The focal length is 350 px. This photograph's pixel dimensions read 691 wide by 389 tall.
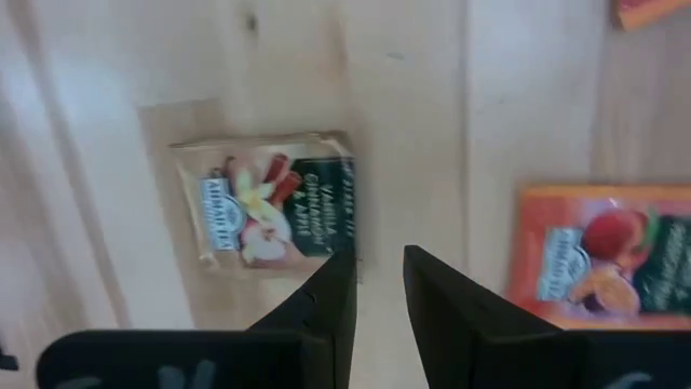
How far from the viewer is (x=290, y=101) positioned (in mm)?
134

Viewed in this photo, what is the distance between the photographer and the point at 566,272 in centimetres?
13.5

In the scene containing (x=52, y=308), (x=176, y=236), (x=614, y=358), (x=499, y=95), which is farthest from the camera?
(x=52, y=308)

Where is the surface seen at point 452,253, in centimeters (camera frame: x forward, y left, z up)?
(14.4, -4.4, -2.3)

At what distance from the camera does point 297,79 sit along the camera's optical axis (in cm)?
13.1

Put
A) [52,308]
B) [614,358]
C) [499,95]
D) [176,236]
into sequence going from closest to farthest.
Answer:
[614,358], [499,95], [176,236], [52,308]

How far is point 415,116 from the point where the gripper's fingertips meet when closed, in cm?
5.5

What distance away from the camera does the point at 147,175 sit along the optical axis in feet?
0.50

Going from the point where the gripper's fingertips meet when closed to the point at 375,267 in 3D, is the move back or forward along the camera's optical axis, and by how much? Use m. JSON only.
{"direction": "forward", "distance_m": 0.041}

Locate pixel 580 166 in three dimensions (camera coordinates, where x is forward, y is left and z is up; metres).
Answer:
(0.127, -0.086, 0.011)

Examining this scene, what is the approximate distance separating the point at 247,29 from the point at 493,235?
12.3 cm

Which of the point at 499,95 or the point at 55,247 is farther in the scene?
the point at 55,247

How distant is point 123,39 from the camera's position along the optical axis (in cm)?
13.4

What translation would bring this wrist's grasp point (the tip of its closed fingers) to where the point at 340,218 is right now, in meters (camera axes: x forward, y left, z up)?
(0.033, 0.013, 0.010)

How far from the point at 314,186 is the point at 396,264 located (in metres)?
0.05

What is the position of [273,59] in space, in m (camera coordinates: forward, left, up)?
(0.130, 0.027, 0.051)

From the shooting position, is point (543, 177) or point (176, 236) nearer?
point (543, 177)

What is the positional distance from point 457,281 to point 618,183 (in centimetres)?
9.2

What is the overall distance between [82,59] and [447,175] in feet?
0.50

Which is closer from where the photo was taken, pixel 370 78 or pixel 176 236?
pixel 370 78

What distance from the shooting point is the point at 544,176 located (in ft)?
0.43

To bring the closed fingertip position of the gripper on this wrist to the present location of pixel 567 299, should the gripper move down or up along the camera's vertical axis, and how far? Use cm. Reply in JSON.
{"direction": "down", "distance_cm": 2.3}

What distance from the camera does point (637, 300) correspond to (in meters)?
0.14

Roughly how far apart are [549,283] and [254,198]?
4.82 inches

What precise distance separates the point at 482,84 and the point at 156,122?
0.13m

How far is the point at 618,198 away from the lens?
0.13 metres

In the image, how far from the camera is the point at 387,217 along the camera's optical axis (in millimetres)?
143
